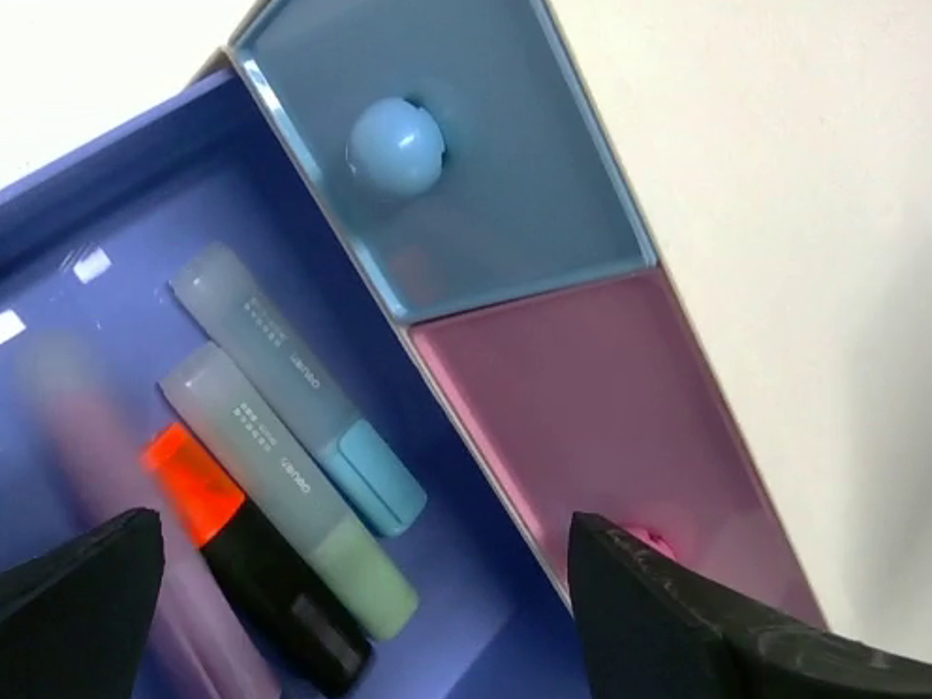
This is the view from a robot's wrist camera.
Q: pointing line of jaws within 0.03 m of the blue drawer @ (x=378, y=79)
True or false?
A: false
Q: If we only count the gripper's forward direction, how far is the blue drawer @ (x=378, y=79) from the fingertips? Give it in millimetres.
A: 64 mm.
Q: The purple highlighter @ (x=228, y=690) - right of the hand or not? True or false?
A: false
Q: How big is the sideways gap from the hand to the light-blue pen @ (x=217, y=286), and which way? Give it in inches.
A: Maybe 2.0 in to the left.
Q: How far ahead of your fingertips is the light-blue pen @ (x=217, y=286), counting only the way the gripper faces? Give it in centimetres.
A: Still 10.5 cm.
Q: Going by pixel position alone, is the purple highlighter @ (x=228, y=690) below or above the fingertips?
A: In the frame, the purple highlighter @ (x=228, y=690) is below the fingertips.
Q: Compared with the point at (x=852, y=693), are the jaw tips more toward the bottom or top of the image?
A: The jaw tips are nearer the top of the image than the point at (x=852, y=693).
